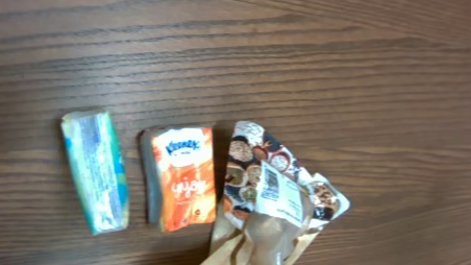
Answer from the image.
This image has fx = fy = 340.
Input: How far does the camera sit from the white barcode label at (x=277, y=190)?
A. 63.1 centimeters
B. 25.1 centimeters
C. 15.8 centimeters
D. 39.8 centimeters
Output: B. 25.1 centimeters
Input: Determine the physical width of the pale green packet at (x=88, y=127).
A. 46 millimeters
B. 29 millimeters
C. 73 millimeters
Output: B. 29 millimeters
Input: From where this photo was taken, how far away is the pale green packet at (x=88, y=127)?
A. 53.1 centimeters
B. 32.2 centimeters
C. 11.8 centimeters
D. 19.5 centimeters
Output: D. 19.5 centimeters
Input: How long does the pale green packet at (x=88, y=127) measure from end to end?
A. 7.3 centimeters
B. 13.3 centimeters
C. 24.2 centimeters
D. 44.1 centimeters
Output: A. 7.3 centimeters
